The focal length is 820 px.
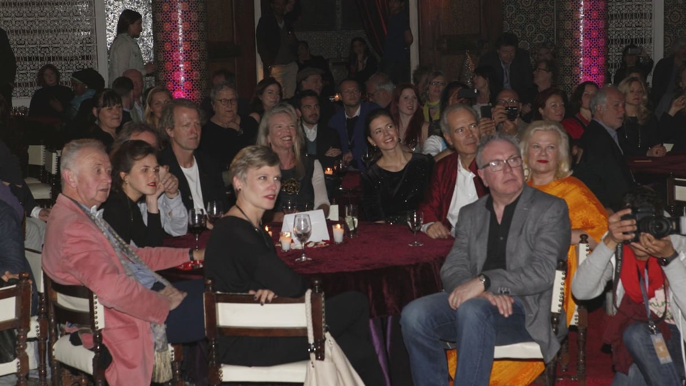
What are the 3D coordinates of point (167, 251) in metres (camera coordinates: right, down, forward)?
(-0.84, 0.28, 3.94)

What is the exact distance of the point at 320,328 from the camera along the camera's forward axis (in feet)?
9.63

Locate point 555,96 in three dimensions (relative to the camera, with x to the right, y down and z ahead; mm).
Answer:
(1722, -782, 6660)

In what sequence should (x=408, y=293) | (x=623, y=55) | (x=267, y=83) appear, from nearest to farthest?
(x=408, y=293) → (x=267, y=83) → (x=623, y=55)

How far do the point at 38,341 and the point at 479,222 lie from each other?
215 centimetres

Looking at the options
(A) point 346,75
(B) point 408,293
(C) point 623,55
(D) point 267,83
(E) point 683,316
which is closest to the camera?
(E) point 683,316

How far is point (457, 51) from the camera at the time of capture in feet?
35.8

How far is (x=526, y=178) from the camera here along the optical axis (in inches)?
169

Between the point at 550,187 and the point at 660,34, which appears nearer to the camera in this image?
the point at 550,187

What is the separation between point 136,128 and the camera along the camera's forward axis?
4887 millimetres

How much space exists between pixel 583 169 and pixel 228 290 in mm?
2880

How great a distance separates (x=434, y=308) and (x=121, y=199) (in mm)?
1609

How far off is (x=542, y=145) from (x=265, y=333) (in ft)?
6.24

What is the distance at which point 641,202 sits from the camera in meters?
3.14

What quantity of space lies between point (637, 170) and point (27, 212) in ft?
14.6

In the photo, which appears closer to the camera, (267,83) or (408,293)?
(408,293)

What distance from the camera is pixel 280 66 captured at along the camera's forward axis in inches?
419

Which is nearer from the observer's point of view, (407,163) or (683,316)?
(683,316)

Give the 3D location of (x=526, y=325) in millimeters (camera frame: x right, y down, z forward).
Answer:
(789, 570, 3551)

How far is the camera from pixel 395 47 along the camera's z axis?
10789mm

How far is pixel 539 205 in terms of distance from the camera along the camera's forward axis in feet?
11.8

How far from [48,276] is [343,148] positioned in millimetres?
4529

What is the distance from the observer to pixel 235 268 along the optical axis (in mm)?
3246
